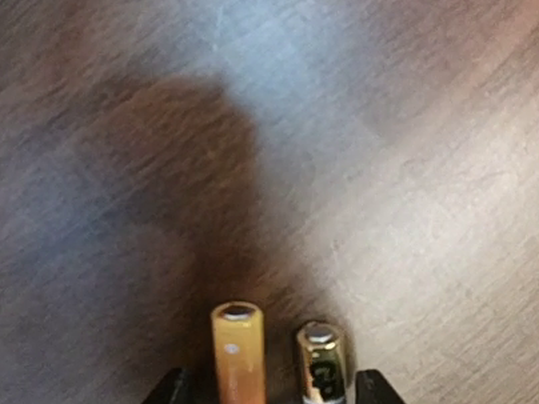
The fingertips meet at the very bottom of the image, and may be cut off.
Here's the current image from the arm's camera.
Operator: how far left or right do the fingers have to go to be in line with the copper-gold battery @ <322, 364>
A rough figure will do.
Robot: Right: 0.01m.
